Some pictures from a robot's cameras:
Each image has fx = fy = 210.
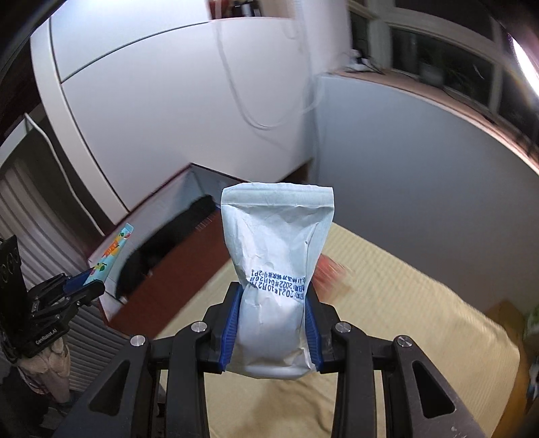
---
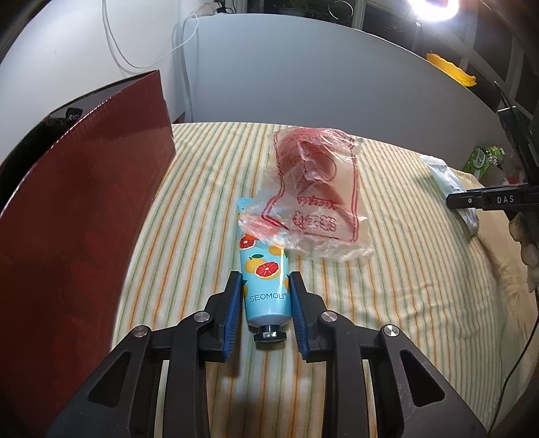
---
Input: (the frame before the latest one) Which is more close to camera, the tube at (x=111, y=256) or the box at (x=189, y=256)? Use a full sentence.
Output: Looking at the tube at (x=111, y=256) and the box at (x=189, y=256), the camera sits closer to the tube.
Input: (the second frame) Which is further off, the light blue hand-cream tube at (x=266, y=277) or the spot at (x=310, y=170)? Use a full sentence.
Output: For the light blue hand-cream tube at (x=266, y=277) versus the spot at (x=310, y=170), the deeper object is the spot at (x=310, y=170).
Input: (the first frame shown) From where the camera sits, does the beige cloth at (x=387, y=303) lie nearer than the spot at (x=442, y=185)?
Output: Yes
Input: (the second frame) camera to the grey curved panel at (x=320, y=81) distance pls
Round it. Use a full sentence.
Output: The distance from the camera to the grey curved panel at (x=320, y=81) is 46 cm.
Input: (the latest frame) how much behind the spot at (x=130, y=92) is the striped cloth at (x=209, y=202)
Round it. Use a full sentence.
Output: The striped cloth at (x=209, y=202) is farther from the camera than the spot at (x=130, y=92) by 6 cm.
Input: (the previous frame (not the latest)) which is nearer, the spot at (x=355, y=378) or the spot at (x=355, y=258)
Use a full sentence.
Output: Between the spot at (x=355, y=378) and the spot at (x=355, y=258), the lens is nearest to the spot at (x=355, y=378).
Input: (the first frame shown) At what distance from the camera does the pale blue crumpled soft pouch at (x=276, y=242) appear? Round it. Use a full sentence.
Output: The camera sees the pale blue crumpled soft pouch at (x=276, y=242) at a depth of 12 cm.
